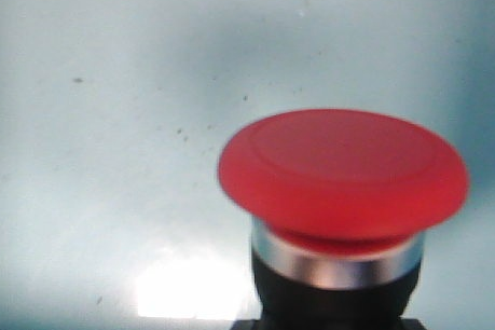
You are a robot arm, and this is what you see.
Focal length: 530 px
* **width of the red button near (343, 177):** 4.2 cm
